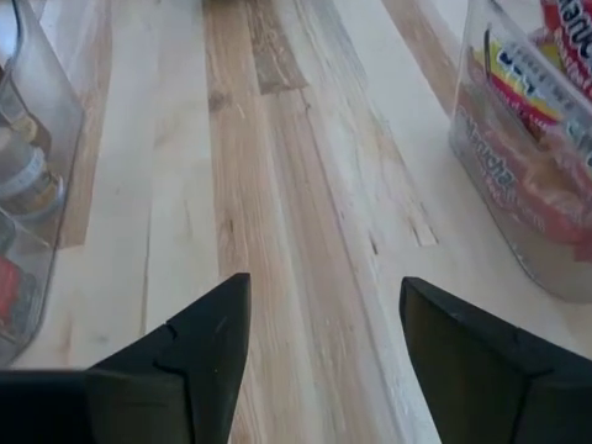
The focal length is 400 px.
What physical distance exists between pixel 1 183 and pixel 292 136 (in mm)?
188

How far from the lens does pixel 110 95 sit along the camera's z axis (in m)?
0.35

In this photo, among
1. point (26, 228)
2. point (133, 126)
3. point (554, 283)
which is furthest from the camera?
point (133, 126)

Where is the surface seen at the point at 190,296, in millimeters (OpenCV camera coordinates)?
(-61, 43, 233)

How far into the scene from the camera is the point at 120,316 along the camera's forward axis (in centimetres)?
22.9

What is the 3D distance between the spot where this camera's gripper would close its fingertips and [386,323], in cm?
11.7

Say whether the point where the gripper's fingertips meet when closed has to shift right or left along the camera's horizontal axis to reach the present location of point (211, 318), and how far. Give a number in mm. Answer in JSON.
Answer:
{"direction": "left", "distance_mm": 25}

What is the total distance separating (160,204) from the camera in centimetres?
27.4

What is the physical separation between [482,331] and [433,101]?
0.877ft

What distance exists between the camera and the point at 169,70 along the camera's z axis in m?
0.36

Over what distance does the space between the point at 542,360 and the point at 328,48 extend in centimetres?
34.2

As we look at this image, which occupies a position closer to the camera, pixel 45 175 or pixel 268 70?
pixel 45 175

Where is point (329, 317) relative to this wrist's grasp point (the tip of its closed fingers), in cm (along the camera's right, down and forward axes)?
(0.9, 3.3, 11.0)

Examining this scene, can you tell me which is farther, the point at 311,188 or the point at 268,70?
the point at 268,70

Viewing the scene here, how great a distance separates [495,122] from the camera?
0.692ft

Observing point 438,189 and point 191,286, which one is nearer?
point 191,286

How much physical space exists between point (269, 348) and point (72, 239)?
0.15 metres

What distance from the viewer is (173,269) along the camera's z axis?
9.60 inches

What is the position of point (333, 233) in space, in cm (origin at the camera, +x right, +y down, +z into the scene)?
(2.3, 0.7, 24.8)

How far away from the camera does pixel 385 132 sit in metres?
0.29

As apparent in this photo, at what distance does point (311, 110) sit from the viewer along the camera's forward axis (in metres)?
0.31

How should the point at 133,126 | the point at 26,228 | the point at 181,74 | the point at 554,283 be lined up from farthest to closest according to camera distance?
1. the point at 181,74
2. the point at 133,126
3. the point at 26,228
4. the point at 554,283

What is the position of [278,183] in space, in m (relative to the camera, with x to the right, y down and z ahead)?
(-0.012, -0.026, 0.275)

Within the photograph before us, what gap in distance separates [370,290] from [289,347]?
55mm

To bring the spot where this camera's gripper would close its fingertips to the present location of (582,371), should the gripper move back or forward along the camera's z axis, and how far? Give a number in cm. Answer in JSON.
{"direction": "back", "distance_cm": 5.0}

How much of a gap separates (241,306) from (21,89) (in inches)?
9.46

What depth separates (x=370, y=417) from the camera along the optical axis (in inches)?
7.45
